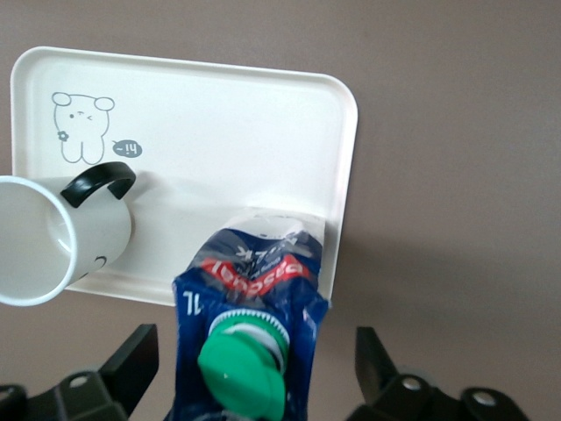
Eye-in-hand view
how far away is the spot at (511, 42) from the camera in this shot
The camera is 274 mm from the spot at (511, 42).

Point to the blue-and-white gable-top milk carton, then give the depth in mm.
(250, 324), 115 mm

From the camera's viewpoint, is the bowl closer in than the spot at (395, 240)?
I can't tell, because I don't see any bowl.

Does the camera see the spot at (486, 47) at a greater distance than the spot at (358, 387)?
nope

